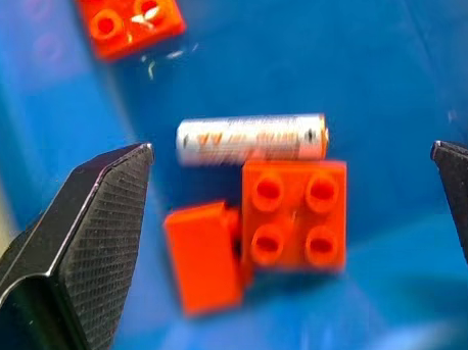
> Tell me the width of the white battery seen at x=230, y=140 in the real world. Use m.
Around 0.013 metres
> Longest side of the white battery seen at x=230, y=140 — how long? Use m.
Around 0.047 metres
